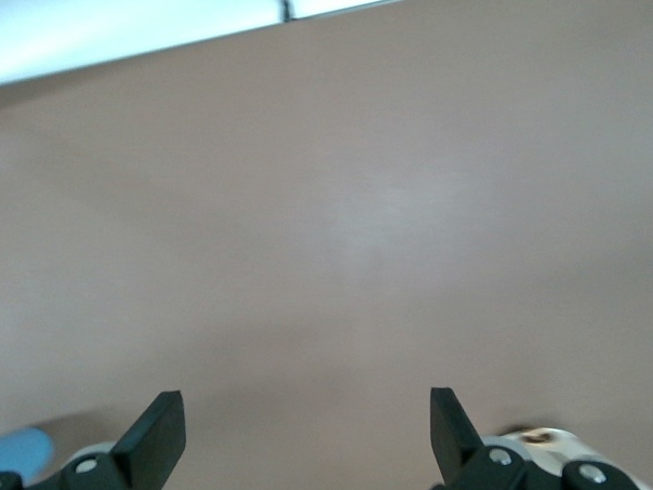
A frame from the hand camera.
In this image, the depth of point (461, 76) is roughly 57.2 centimeters.
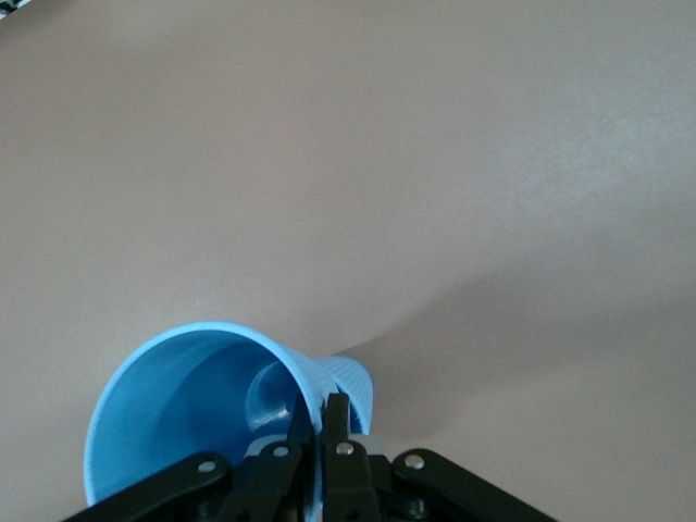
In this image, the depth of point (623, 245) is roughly 30.0 centimeters.
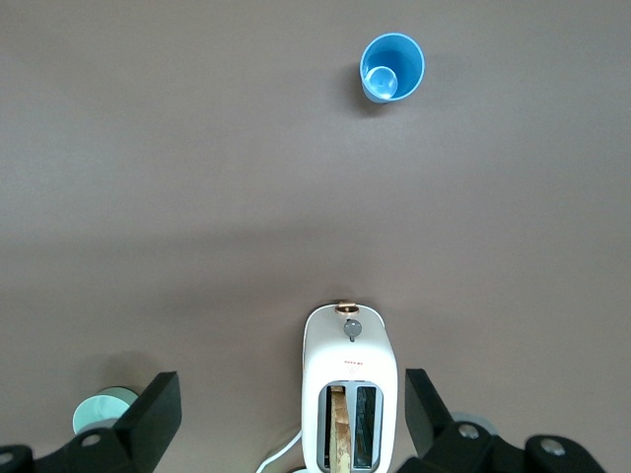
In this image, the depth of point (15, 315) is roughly 67.2 centimeters.
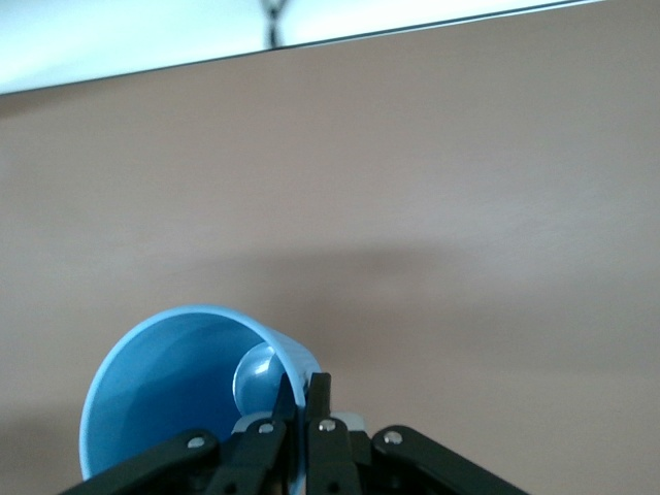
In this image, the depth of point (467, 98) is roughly 37.4 centimeters.
